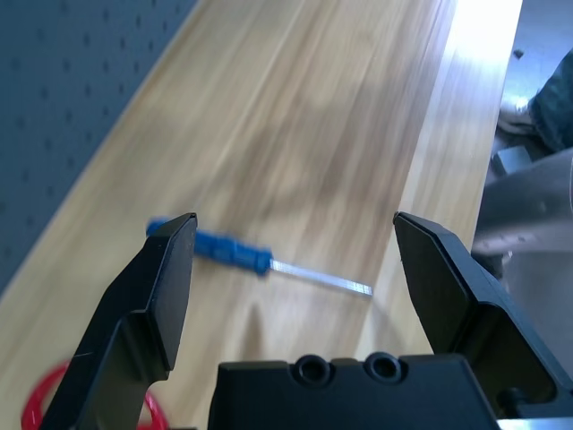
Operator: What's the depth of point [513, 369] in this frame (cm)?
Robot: 7.5 centimeters
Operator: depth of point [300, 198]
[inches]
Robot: 10.2 inches
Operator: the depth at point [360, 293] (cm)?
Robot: 23.0 centimeters
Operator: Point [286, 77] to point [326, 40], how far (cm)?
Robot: 5.3 centimeters
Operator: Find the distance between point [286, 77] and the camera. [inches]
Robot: 12.1 inches
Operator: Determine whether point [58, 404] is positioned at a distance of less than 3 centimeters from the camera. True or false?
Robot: false
